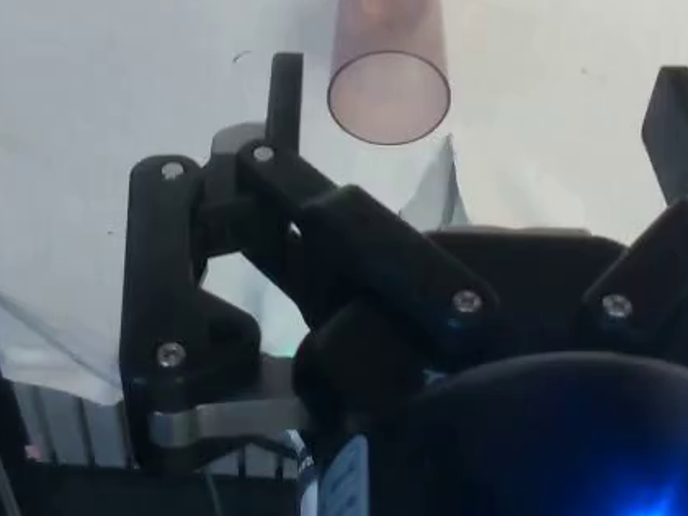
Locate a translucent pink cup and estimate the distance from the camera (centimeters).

388,59, 53 centimeters

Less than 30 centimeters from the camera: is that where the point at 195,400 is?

yes

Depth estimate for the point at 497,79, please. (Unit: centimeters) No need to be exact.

65

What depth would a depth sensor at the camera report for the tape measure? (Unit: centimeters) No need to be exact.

no tape measure in view

